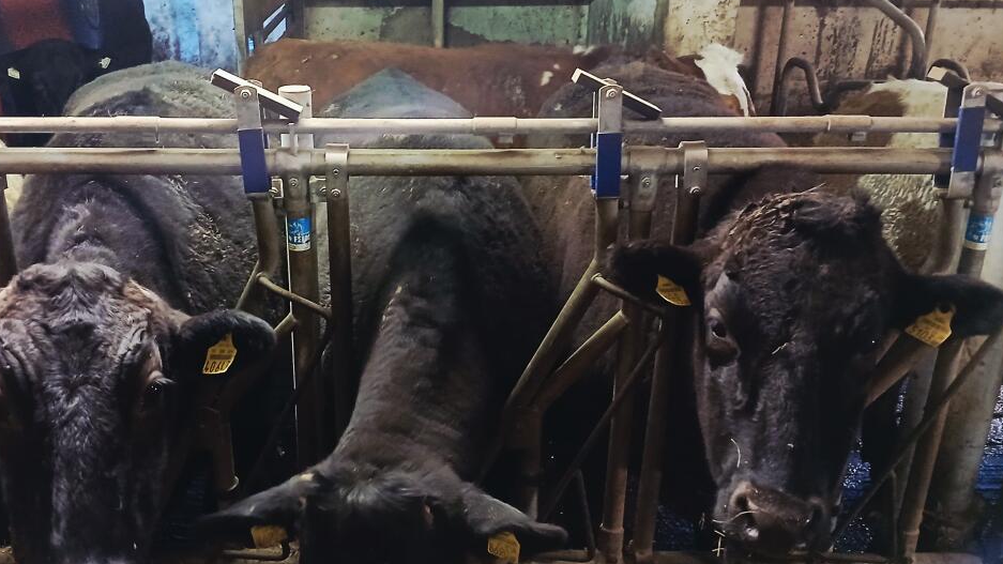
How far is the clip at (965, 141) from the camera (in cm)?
185.3
